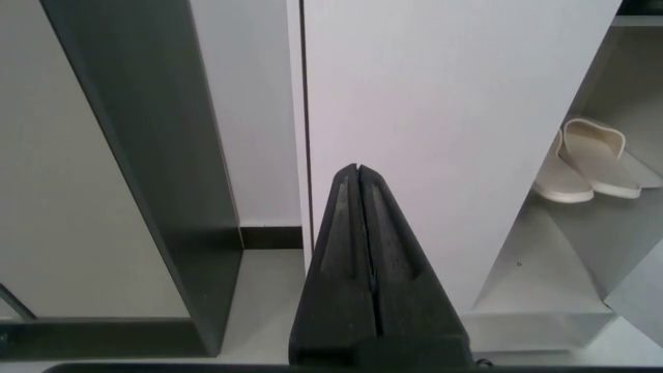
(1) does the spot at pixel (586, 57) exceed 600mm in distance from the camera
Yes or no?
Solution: no
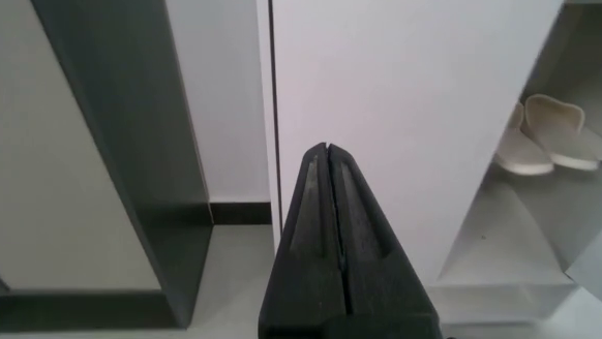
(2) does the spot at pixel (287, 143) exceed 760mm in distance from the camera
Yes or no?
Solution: no
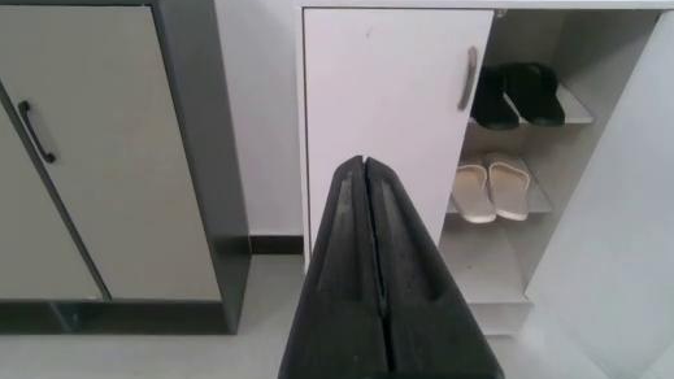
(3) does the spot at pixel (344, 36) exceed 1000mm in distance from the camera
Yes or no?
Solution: no
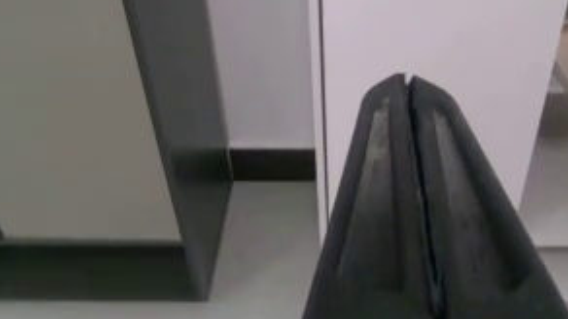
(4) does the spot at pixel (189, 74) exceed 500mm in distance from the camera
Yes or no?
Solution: yes
